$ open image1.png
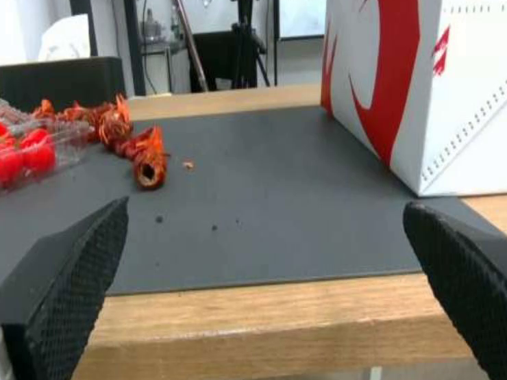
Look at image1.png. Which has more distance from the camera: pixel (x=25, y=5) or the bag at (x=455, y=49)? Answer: I'd go with pixel (x=25, y=5).
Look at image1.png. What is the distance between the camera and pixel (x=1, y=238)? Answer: Roughly 23.8 cm from the viewpoint.
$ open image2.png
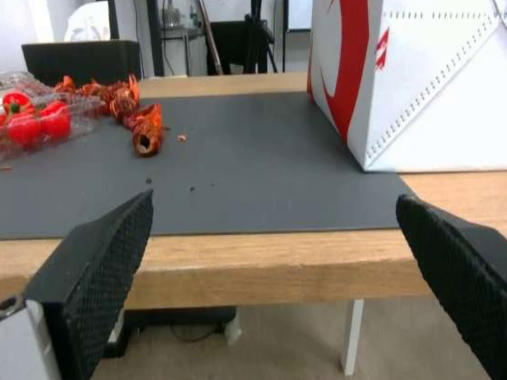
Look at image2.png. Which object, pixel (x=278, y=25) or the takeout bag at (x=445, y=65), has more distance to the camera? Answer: Pixel (x=278, y=25), it's more distant.
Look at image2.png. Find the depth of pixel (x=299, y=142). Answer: I'd estimate 33.3 cm.
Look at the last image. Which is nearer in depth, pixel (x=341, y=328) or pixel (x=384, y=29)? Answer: Looks like pixel (x=384, y=29).
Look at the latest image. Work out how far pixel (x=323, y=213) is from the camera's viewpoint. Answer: Maybe 21.0 cm.
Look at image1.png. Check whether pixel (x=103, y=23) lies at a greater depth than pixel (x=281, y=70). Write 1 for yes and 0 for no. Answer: 0
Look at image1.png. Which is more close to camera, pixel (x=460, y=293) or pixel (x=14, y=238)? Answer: Pixel (x=460, y=293) is nearer.
